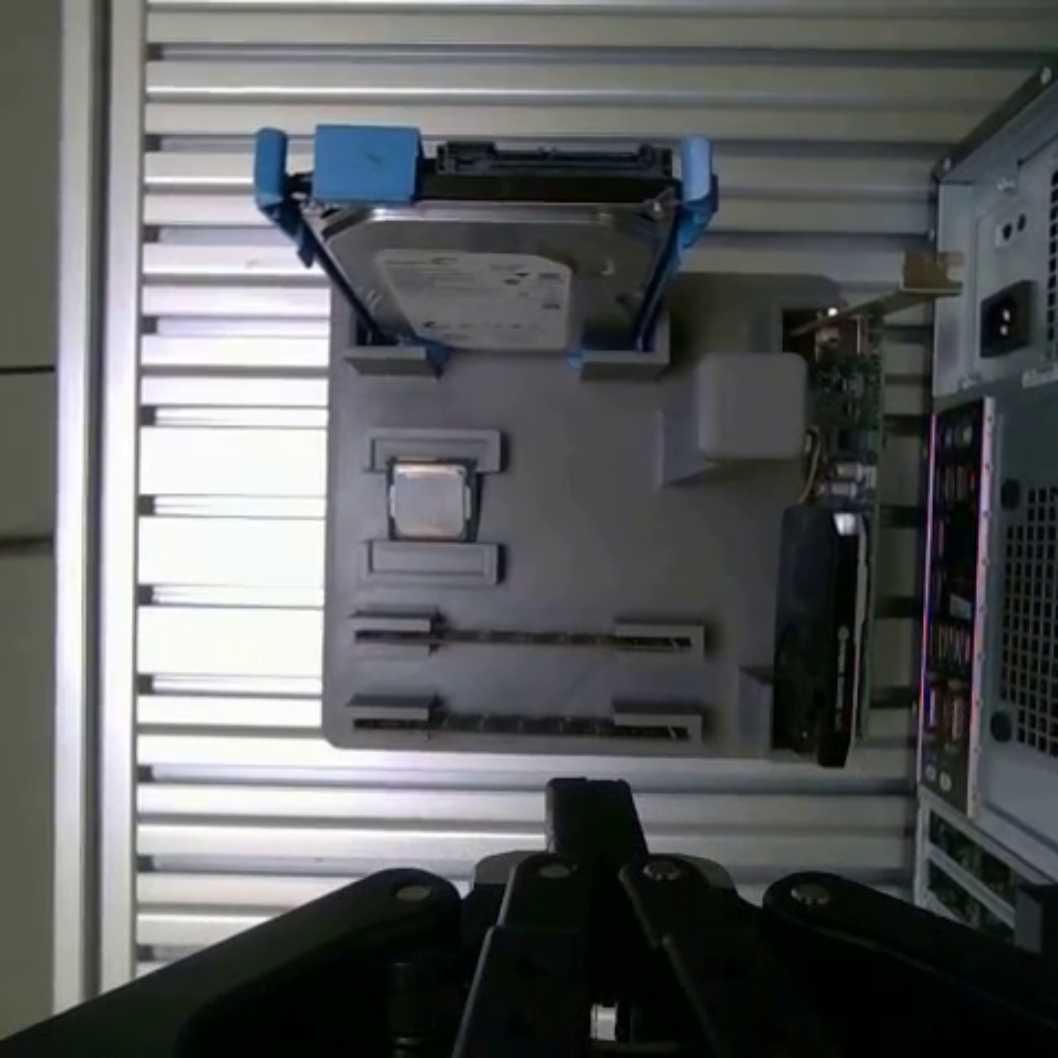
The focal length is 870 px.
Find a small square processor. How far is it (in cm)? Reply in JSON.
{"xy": [428, 499], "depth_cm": 36.3}
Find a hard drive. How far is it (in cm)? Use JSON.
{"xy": [481, 278], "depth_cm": 27.3}
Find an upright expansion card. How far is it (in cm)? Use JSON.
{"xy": [821, 642], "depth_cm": 30.5}
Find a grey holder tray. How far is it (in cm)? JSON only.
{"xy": [585, 554], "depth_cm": 37.0}
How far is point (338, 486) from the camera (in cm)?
37.1
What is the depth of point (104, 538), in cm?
38.0
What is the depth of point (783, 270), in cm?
37.5
